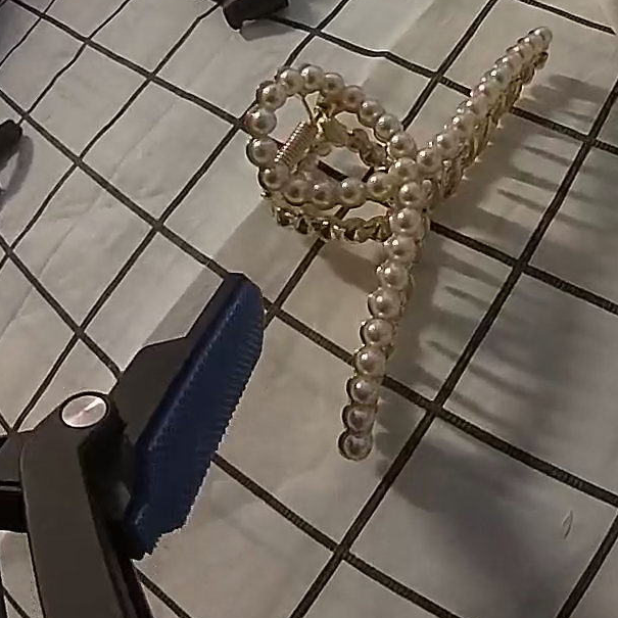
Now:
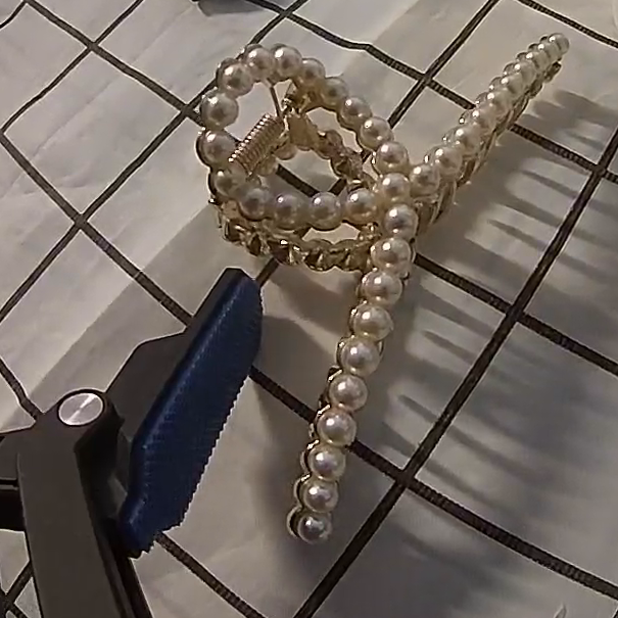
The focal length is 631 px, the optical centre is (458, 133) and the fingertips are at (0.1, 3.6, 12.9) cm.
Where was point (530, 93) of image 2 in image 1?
[520, 81]
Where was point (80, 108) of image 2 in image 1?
[147, 131]
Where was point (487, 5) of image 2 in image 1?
[488, 6]
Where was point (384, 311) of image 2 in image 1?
[402, 267]
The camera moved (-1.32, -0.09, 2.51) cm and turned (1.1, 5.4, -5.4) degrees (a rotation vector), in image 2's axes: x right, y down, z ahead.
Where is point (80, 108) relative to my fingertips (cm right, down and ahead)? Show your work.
In image 1: (147, 131)
Lens distortion: too large to triangulate
Depth ~ 14.7 cm
Right of the camera ~ -10.1 cm
Down from the camera ~ -0.7 cm
From the fingertips = (right, down, depth) - fingertips = (-10.1, -0.7, 14.7) - (0.1, 3.6, 12.9) = (-10.2, -4.3, 1.8) cm
Is that point where the fingertips would close? no
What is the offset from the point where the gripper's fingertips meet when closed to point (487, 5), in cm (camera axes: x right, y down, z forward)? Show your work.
In image 1: (488, 6)
Lens distortion: small
Without the rotation = (488, 6) rotated by (-1.1, -5.4, 5.4) degrees = (440, 19)
Shift in x = 440 - 487 = -47 px
Pixels from centre = 440 - 458 = -18 px
Depth = (focal length * move right - pixels from centre * move ahead) / shift = (631 * (-1.32) - (-18) * 2.51) / (-47) = (-832.92 - (-45.18)) / (-47) = -787.74 / (-47) = 16.8 cm
Right of the camera = (x - centre x) * depth / focal length = (487 - 458) * 16.8 / 631 = 0.8 cm
Down from the camera = (y - centre y) * depth / focal length = (5 - 133) * 16.8 / 631 = -3.4 cm
From the fingertips = (right, down, depth) - fingertips = (0.8, -3.4, 16.8) - (0.1, 3.6, 12.9) = (0.7, -7.0, 3.9) cm
Is that point where the fingertips would close? no
